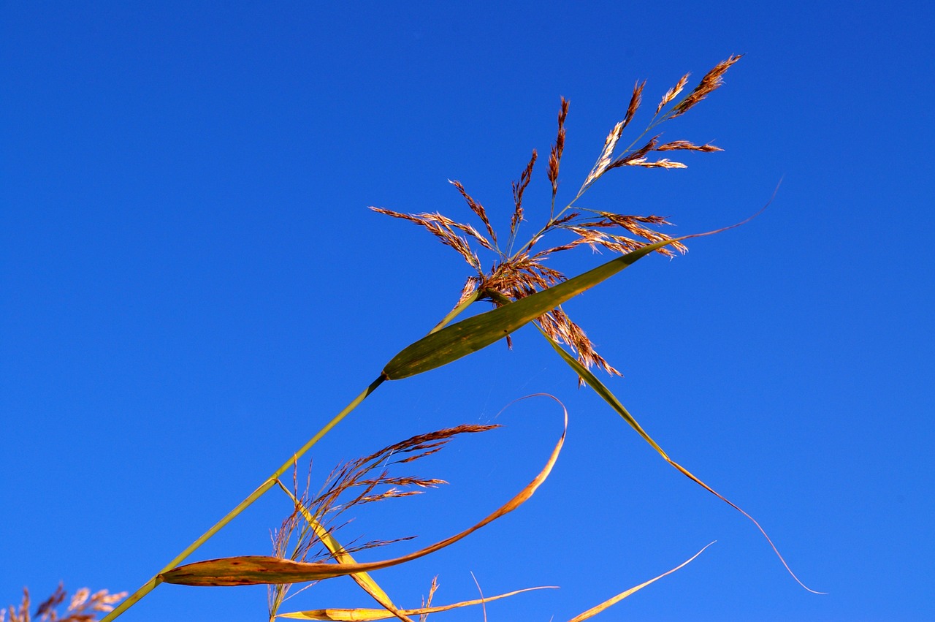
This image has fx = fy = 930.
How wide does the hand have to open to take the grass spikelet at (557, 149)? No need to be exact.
~1 cm.
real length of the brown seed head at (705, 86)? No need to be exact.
~7 cm.
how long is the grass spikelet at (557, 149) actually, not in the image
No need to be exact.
~8 cm.
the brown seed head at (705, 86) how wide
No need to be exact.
~1 cm.
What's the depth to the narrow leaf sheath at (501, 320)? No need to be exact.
~59 cm.
